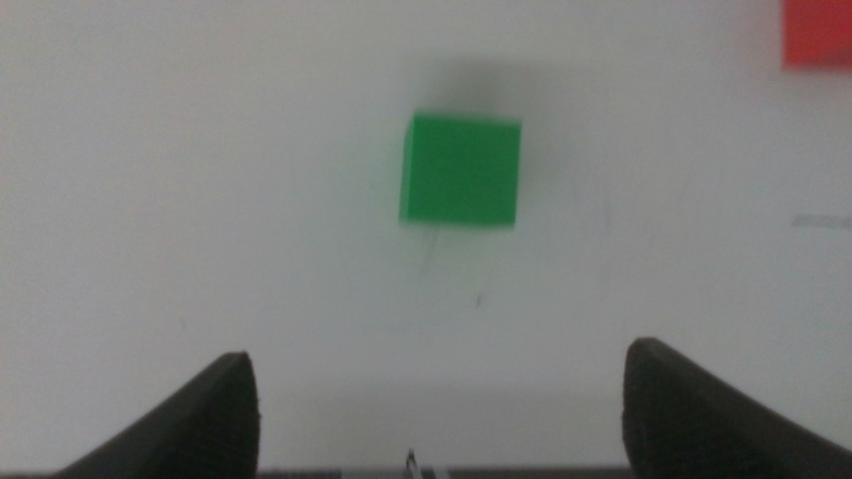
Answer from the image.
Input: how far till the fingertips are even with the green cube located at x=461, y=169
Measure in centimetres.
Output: Approximately 16.0 centimetres.
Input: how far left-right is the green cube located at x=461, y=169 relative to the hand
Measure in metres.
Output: Approximately 0.012 metres to the right.
